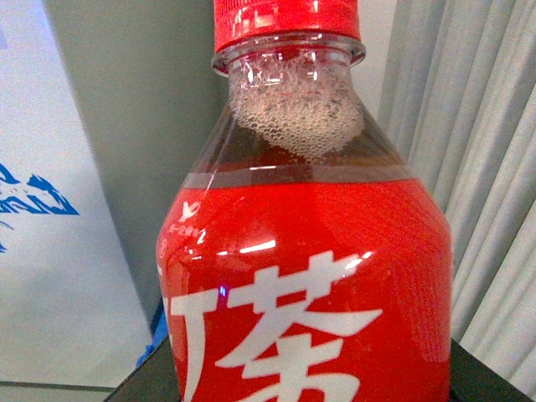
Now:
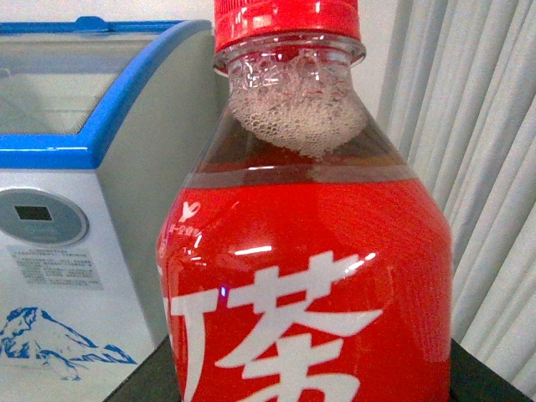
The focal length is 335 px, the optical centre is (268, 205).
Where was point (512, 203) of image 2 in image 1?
[512, 202]
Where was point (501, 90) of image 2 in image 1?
[501, 88]
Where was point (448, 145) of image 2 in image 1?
[448, 144]
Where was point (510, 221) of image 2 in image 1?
[510, 219]
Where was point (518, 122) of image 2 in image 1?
[518, 120]
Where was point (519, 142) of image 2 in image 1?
[519, 140]
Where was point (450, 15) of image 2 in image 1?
[450, 14]
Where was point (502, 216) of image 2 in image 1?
[502, 214]
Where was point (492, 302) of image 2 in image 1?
[492, 301]
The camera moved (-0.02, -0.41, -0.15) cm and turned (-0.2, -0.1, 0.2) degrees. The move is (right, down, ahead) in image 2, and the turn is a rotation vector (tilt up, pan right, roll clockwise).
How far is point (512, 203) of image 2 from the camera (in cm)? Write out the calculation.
Same point in image 1: (512, 202)
Lens distortion: small
Without the rotation = (512, 202) rotated by (0.2, 0.1, -0.2) degrees = (513, 200)
Parallax in y = 200 - 203 = -3 px, too small to triangulate
Depth by eye ≈ 32.0 cm
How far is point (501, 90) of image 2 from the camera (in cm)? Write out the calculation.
Same point in image 1: (501, 88)
Lens distortion: small
Without the rotation = (501, 88) rotated by (0.2, 0.1, -0.2) degrees = (502, 86)
Parallax in y = 86 - 90 = -4 px, too small to triangulate
Depth by eye ≈ 32.0 cm
